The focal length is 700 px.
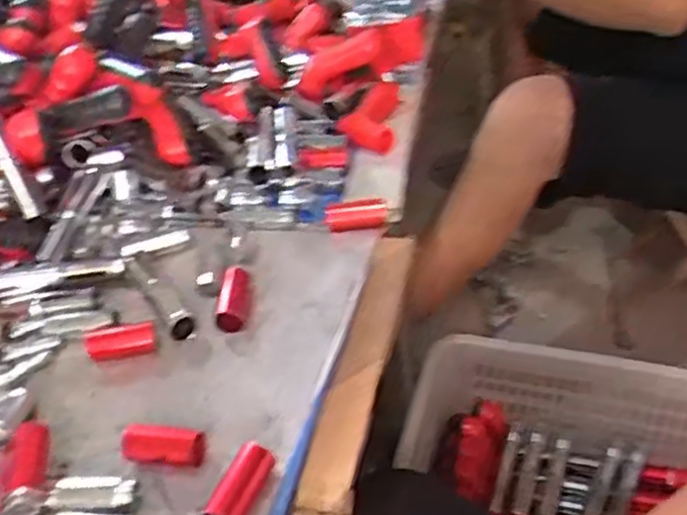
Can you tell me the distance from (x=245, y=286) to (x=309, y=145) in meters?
0.220

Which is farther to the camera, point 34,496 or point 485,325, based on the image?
point 485,325

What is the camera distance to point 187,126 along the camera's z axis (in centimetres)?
80.3

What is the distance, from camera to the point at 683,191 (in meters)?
1.054

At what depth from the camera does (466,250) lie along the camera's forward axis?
96.3 cm

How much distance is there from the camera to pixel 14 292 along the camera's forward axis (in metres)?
0.698

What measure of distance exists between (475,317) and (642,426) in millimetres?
473

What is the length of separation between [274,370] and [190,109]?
37.8 centimetres

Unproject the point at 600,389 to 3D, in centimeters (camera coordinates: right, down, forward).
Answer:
(35.4, 18.2, 96.3)

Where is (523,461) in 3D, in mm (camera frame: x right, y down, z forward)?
(258, 292, 1001)

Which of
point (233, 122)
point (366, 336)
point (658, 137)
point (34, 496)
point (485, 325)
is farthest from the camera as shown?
point (485, 325)

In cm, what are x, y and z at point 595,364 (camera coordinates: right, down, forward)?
(33.6, 14.3, 93.2)

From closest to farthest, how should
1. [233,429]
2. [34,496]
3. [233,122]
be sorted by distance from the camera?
[34,496]
[233,429]
[233,122]

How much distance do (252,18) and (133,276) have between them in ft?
1.382

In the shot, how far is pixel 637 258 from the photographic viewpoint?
4.517 feet

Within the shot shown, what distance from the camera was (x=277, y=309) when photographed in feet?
2.178

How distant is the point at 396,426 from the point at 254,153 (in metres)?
0.423

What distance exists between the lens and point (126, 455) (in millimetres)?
558

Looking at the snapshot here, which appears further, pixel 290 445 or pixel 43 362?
pixel 43 362

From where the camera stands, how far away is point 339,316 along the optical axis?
2.112ft

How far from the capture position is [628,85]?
3.032ft

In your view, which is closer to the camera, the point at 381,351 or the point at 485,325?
the point at 381,351

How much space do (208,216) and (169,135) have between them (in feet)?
0.353
